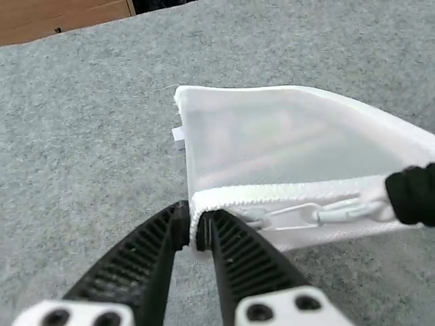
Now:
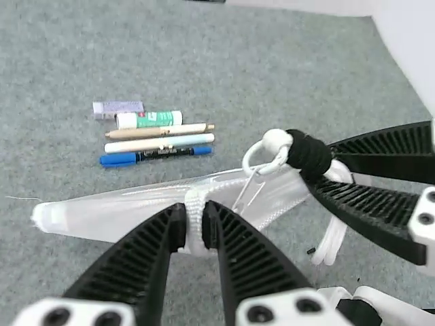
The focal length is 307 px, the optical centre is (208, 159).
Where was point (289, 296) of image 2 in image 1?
on the gripper
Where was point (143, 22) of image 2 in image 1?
[212, 23]
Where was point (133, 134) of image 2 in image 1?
[227, 157]
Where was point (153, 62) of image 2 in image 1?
[234, 64]
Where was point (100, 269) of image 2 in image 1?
on the gripper
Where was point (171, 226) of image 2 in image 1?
on the gripper
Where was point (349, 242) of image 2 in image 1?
out of view
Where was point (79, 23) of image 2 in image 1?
[143, 47]
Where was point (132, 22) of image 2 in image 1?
[201, 28]
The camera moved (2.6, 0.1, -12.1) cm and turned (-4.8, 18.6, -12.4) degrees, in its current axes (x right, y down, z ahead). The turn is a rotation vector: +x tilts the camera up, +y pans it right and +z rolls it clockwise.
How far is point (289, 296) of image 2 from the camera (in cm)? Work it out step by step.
In image 1: it moves with the camera, so can't triangulate
Depth by eye ≈ 7.6 cm
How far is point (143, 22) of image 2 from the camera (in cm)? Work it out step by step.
In image 1: (212, 23)
Lens distortion: small
Corrected for the turn = (212, 23) rotated by (4.8, -18.6, 12.4) degrees = (143, -21)
Parallax in y = -21 − 22 = -43 px
Pixels from centre = -21 − 159 = -180 px
Depth = (focal length × move down − pixels from centre × move ahead) ÷ parallax = (307 × 0.1 − (-180) × (-12.1)) ÷ (-43) = (30.7 − 2178) ÷ (-43) = -2147.3 ÷ (-43) = 49.9 cm
